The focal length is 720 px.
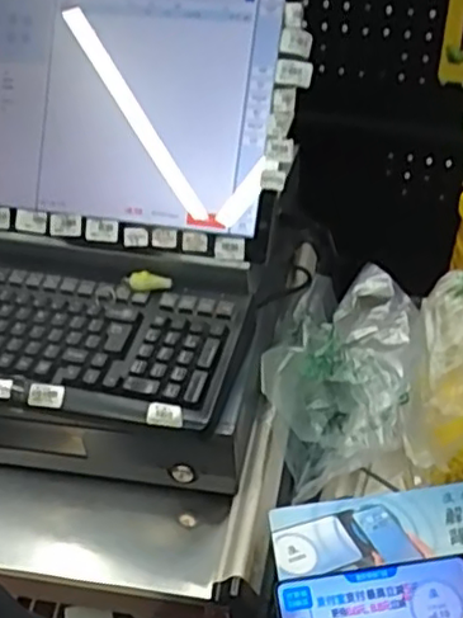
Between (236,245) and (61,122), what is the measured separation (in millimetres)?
260

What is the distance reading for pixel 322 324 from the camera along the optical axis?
0.821 meters

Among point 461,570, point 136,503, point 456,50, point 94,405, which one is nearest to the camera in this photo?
point 461,570

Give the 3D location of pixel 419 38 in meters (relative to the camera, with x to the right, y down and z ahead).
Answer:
(0.214, -0.305, 0.860)

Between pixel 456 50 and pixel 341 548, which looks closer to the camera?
pixel 341 548

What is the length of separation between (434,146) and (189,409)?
0.525 meters

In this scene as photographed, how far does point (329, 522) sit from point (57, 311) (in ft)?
1.069

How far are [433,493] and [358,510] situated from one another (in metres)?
0.064

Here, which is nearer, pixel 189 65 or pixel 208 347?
pixel 208 347

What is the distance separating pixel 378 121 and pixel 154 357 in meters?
0.485

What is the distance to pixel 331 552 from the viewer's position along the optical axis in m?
0.572

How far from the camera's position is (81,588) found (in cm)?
63.5

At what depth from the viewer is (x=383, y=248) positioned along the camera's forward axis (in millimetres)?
1044

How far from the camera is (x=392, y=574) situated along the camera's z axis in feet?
1.820

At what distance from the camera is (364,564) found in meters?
0.569

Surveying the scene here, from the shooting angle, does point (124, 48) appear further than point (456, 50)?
No

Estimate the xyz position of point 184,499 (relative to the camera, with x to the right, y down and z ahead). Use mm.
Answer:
(-46, 187, 693)

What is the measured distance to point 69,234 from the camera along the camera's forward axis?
70.8 centimetres

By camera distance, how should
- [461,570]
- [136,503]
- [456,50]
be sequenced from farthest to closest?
[456,50] → [136,503] → [461,570]

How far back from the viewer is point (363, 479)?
0.693m

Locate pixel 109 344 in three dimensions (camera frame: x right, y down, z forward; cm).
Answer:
(-11.2, 3.4, 66.7)

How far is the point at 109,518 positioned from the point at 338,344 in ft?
0.975

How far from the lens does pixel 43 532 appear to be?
0.705 metres
